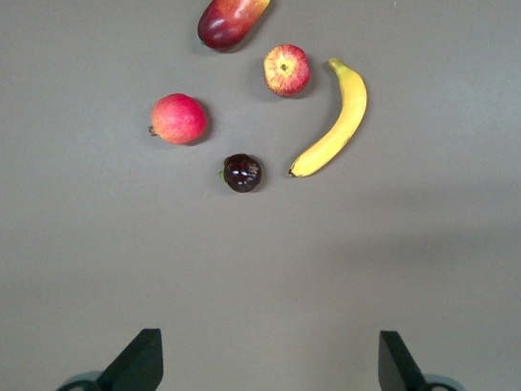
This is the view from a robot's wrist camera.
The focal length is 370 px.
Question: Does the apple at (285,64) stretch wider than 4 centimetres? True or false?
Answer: True

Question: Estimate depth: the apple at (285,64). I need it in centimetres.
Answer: 52 centimetres

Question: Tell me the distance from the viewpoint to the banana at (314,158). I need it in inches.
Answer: 22 inches

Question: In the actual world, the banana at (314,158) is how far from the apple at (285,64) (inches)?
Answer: 6 inches

